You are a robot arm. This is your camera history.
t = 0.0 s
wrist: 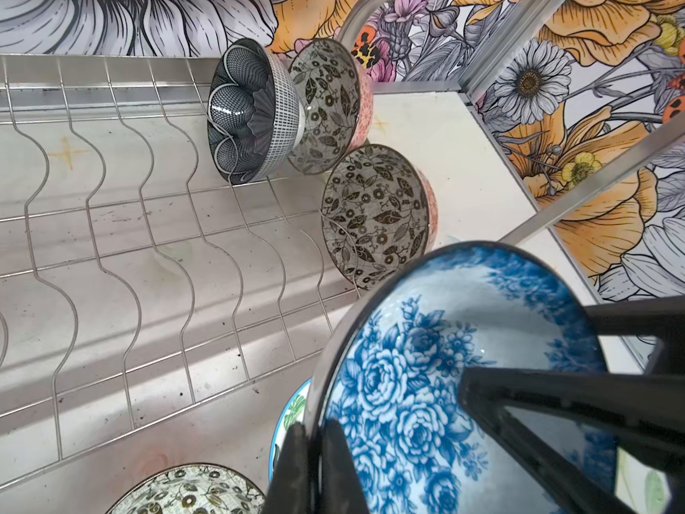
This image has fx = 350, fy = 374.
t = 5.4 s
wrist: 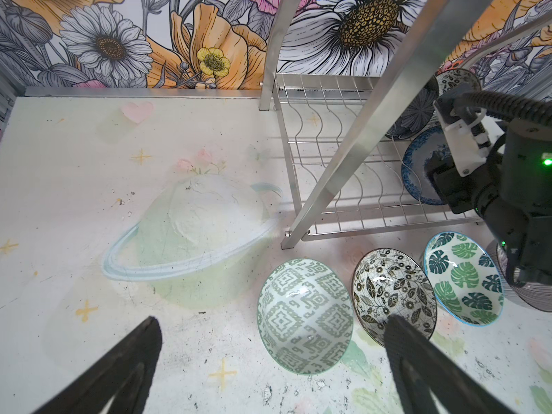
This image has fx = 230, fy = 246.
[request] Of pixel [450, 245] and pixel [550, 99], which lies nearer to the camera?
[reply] Pixel [450, 245]
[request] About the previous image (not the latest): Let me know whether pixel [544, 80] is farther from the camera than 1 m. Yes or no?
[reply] No
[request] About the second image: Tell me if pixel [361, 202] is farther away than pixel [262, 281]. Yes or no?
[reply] Yes
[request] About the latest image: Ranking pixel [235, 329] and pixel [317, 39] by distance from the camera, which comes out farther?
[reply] Pixel [317, 39]
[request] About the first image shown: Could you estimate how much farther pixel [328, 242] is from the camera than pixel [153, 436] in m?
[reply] 0.093 m
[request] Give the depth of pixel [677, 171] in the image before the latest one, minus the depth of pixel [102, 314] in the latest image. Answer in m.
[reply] 0.206 m
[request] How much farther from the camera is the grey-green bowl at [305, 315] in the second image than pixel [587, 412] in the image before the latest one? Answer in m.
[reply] 0.216 m
